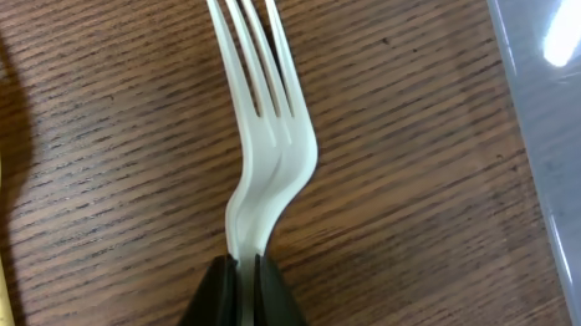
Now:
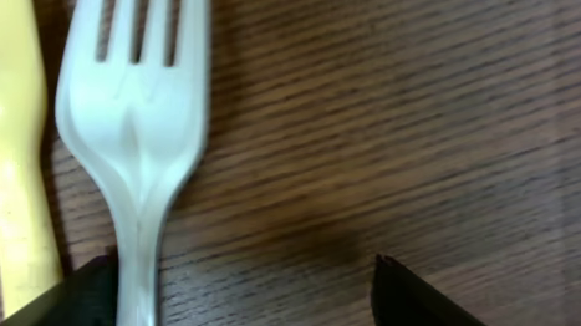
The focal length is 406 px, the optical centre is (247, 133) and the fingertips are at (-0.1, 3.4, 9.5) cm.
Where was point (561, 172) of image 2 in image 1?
[495, 197]
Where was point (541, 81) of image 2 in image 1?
[457, 115]
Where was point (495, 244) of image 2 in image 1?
[450, 276]
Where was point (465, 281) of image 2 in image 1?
[428, 318]
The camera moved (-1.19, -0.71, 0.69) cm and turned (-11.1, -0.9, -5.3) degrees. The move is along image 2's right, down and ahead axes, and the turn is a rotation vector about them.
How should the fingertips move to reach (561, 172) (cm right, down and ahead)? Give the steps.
Same point in image 1: (495, 197)
Lens distortion: small
With the camera's turn undone = (495, 197) rotated by (11.1, 0.9, 5.3) degrees = (496, 141)
Shift in x = 496 − 561 = -65 px
Pixels from centre = 496 − 247 = 249 px
Depth = (focal length × move right − pixels from centre × move ahead) / shift = (406 × (-1.19) − 249 × 0.69) / (-65) = (-483.14 − 171.81) / (-65) = -654.95 / (-65) = 10.1 cm
Right of the camera = (x − centre x) × depth / focal length = (561 − 247) × 10.1 / 406 = 7.8 cm
Down from the camera = (y − centre y) × depth / focal length = (172 − 133) × 10.1 / 406 = 1.0 cm
From the fingertips = (right, down, depth) − fingertips = (7.8, 1.0, 10.1) − (-0.1, 3.4, 9.5) = (7.9, -2.4, 0.6) cm
Is that point where the fingertips would close? no
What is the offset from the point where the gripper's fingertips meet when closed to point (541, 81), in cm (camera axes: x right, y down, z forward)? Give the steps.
Same point in image 1: (457, 115)
Lens distortion: small
With the camera's turn undone = (457, 115) rotated by (11.1, 0.9, 5.3) degrees = (475, 55)
Shift in x = 475 − 541 = -66 px
Pixels from centre = 475 − 247 = 228 px
Depth = (focal length × move right − pixels from centre × move ahead) / shift = (406 × (-1.19) − 228 × 0.69) / (-66) = (-483.14 − 157.32) / (-66) = -640.46 / (-66) = 9.7 cm
Right of the camera = (x − centre x) × depth / focal length = (541 − 247) × 9.7 / 406 = 7.0 cm
Down from the camera = (y − centre y) × depth / focal length = (81 − 133) × 9.7 / 406 = -1.2 cm
From the fingertips = (right, down, depth) − fingertips = (7.0, -1.2, 9.7) − (-0.1, 3.4, 9.5) = (7.1, -4.6, 0.2) cm
Is that point where the fingertips would close? no
